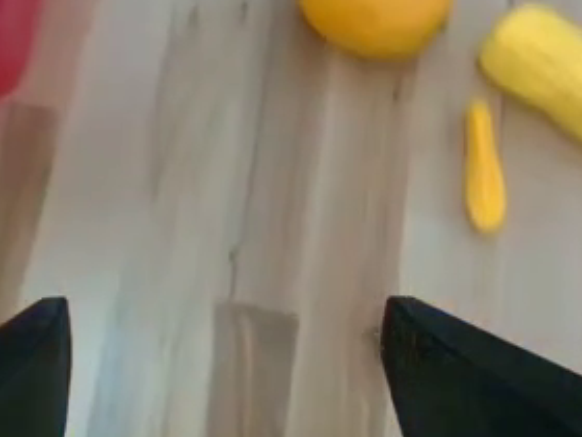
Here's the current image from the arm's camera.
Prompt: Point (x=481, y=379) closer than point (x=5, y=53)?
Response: yes

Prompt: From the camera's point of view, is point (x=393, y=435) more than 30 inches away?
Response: no

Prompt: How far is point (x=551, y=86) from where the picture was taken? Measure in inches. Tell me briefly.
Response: The distance between the lens and point (x=551, y=86) is 13.4 inches.

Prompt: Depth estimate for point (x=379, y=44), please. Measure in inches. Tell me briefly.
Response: Relative to the camera, point (x=379, y=44) sits at a depth of 13.2 inches.

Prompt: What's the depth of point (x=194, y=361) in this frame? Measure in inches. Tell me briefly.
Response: In camera coordinates, point (x=194, y=361) has a depth of 12.1 inches.

